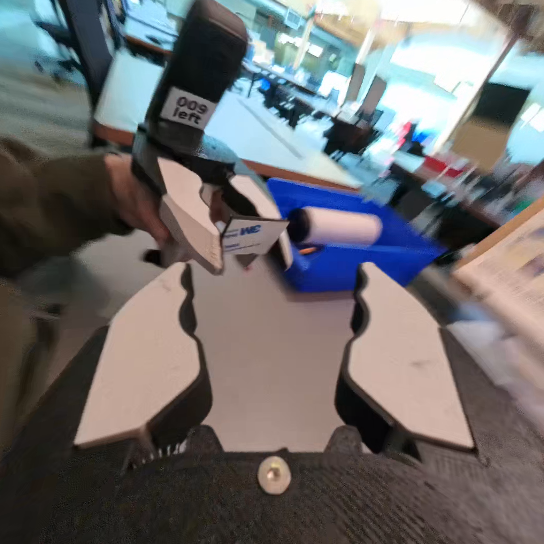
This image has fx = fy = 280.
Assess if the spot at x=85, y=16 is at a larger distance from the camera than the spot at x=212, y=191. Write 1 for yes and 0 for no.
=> 1
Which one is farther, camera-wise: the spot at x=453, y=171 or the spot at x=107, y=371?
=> the spot at x=453, y=171
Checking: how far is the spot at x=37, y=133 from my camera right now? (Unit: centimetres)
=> 210.2 cm
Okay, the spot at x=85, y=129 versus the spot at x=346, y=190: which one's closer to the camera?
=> the spot at x=346, y=190
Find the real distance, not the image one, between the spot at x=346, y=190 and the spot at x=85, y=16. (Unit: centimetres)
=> 105.5 cm
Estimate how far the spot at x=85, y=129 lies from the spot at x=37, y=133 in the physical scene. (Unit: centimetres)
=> 42.0 cm
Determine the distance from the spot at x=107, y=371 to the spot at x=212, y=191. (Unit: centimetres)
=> 19.5 cm
